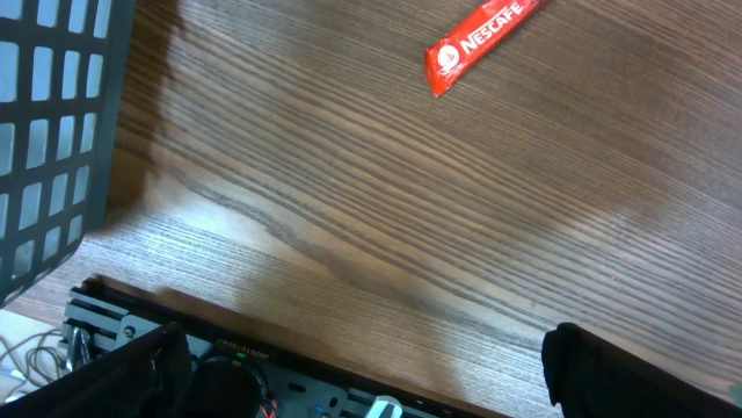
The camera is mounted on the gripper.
What left-right and up-down translation of the end effector aligns it with the red Nescafe stick sachet, leaving depth alone (cm)? Answer: 7.3 cm right and 7.0 cm up in the gripper's own frame.
how far do I still have to push forward to be even with the red Nescafe stick sachet
Report lengths in cm. Answer: 22.3 cm forward.
